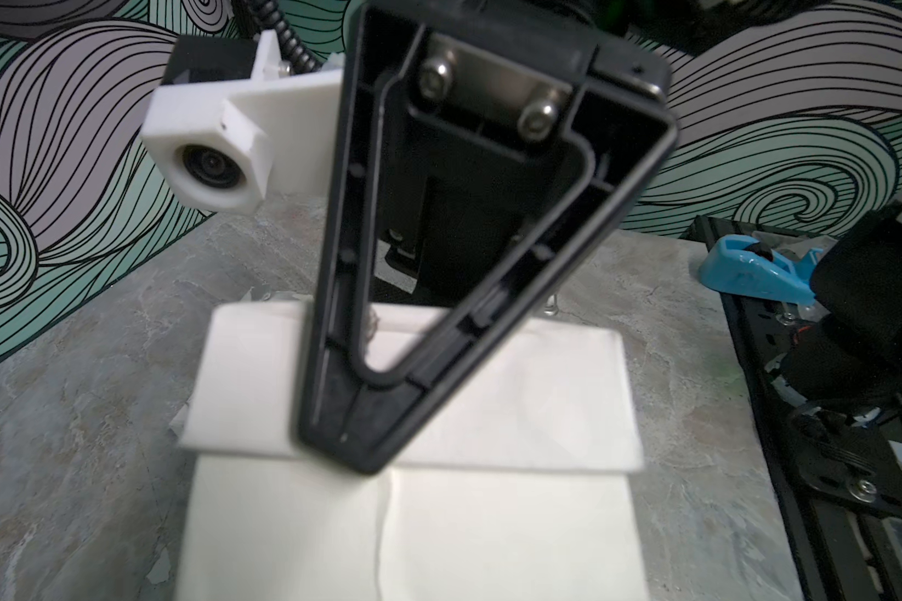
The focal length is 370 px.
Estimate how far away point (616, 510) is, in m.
0.061
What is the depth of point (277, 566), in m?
0.058
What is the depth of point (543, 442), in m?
0.062
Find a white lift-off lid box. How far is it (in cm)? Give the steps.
Position in the image: (483, 542)
Edges: (195, 471), (626, 478)
Size in the image = √((626 − 195)² + (478 − 471)²) = 431 px
Real size ≈ 7.3 cm
Distance from the camera = focal length × real size ÷ size in the image = 370 × 7.3 ÷ 431 = 6.3 cm
